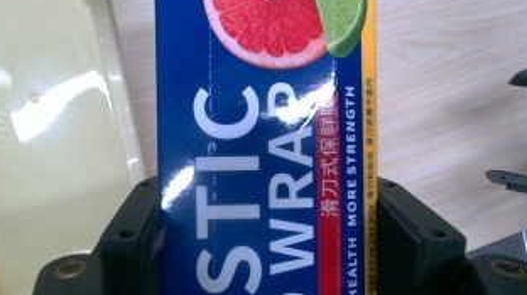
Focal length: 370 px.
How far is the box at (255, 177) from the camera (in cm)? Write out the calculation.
Actual size ≈ 5.0 cm
Edge pixels: (160, 179), (376, 176)
Size in the image = √((376 − 160)² + (179 − 176)²) = 216 px
Distance = focal length × actual size / size in the image = 370 × 5.0 / 216 = 8.6 cm
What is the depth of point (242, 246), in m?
0.084
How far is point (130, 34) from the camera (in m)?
0.327
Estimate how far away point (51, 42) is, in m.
0.313
